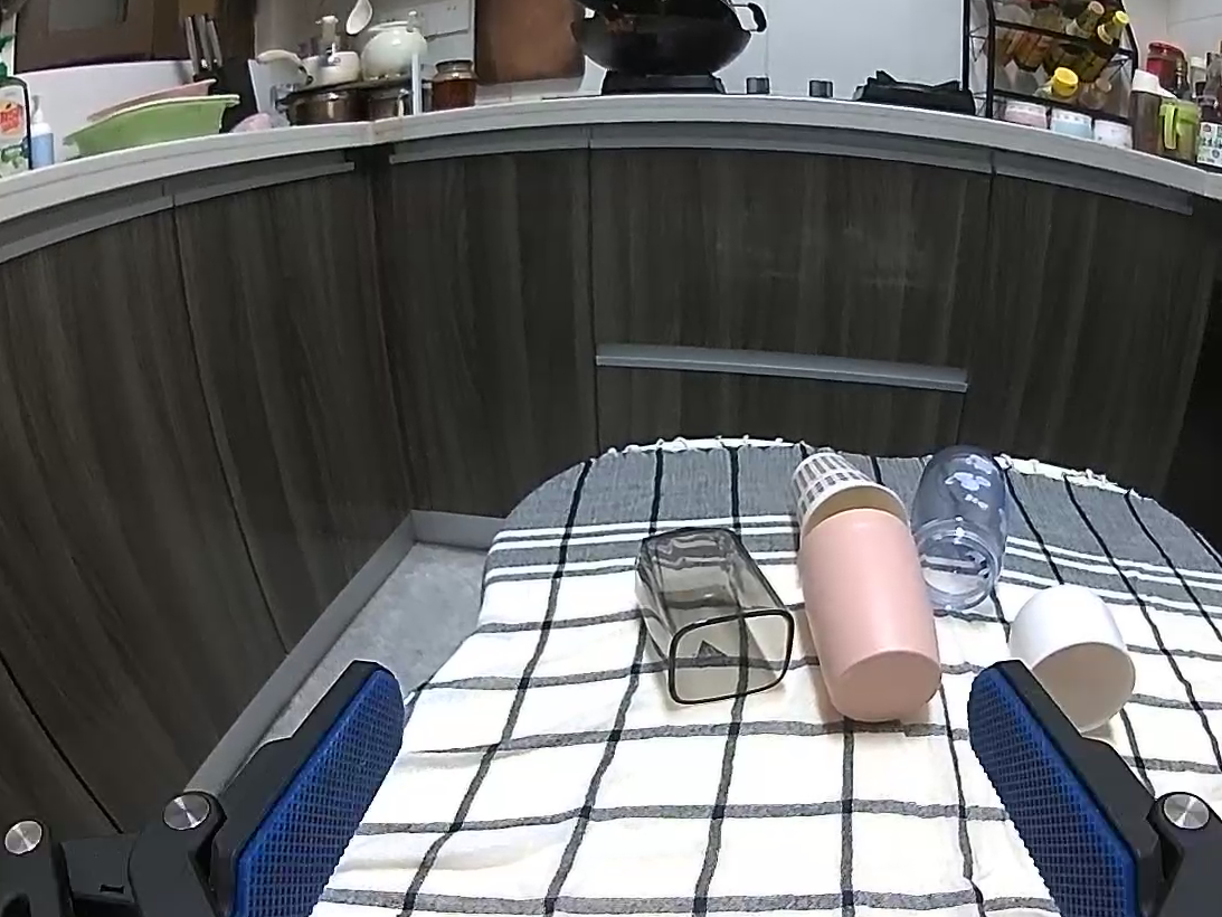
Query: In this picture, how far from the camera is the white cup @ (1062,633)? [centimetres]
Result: 30.7 cm
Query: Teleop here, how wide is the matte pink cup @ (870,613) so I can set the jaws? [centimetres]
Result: 6.4 cm
